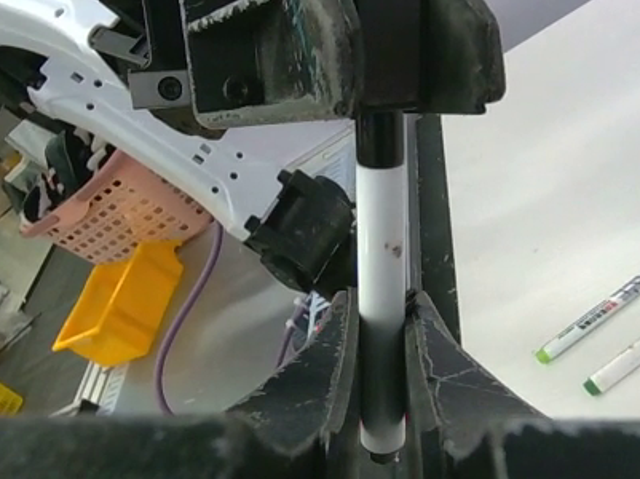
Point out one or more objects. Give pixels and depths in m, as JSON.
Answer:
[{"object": "white barrel", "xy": [382, 273], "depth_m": 0.118}]

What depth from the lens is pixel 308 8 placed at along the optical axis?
0.303ft

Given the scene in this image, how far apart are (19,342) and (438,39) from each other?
4.321m

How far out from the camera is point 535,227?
19.88 inches

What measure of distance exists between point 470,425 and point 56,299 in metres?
4.216

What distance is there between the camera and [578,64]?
0.586 m

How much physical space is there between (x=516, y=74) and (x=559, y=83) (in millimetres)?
69

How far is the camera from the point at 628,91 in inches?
20.35

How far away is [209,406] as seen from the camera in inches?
27.06

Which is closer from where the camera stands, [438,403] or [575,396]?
[438,403]

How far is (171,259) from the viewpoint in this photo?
91.3 cm

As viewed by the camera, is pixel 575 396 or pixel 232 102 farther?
pixel 575 396

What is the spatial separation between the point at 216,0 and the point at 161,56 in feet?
0.118

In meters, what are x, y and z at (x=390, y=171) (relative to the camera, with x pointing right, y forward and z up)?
(0.013, 0.111, 0.012)

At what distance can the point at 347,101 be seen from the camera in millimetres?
90

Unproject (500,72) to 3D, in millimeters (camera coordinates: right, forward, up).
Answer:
(26, 88, 24)

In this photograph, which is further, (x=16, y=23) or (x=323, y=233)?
(x=323, y=233)

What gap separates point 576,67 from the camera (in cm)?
58.4
